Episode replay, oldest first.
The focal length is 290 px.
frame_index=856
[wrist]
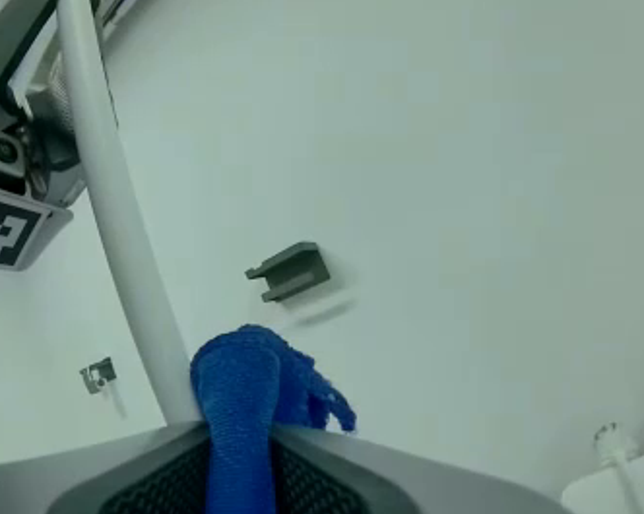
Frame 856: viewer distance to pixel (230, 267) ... 840 mm
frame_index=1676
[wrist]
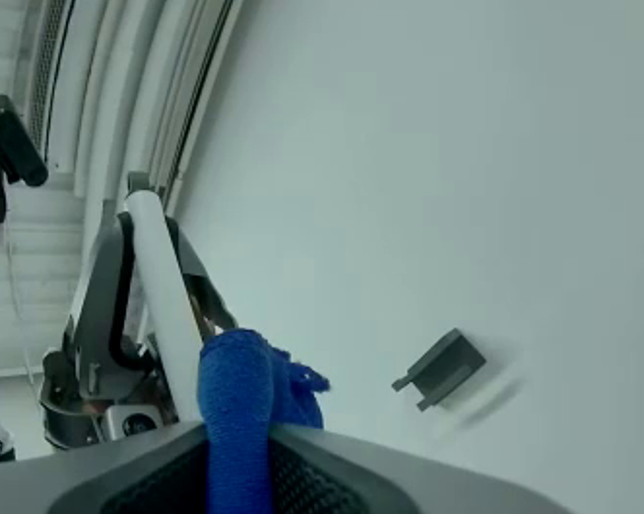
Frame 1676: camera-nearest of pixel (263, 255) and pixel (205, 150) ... pixel (263, 255)
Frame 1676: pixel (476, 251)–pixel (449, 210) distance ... 110 mm
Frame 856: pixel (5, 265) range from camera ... 104 mm
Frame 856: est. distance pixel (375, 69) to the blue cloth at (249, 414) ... 813 mm
